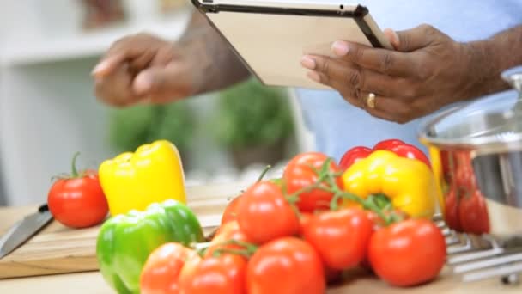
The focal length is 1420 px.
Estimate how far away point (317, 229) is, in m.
1.220
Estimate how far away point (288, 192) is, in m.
1.268
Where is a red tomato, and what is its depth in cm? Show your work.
Position in the image: (408, 252)
Edge pixels: (369, 260), (445, 245)
Size in pixels = √((445 − 369)² + (260 − 245)²) = 77 px
Real size ≈ 6.6 cm
Depth = focal length × real size / size in pixels = 1420 × 6.6 / 77 = 121.7 cm
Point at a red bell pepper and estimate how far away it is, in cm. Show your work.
Position in the image: (385, 146)
Edge pixels: (342, 156), (423, 152)
Size in pixels = √((423 − 342)² + (156 − 152)²) = 81 px
Real size ≈ 8.1 cm
Depth = focal length × real size / size in pixels = 1420 × 8.1 / 81 = 142.0 cm
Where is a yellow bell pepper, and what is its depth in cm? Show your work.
Position in the image: (393, 182)
Edge pixels: (347, 169), (436, 195)
Size in pixels = √((436 − 347)² + (195 − 169)²) = 93 px
Real size ≈ 8.6 cm
Depth = focal length × real size / size in pixels = 1420 × 8.6 / 93 = 131.3 cm
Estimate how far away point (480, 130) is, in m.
1.313
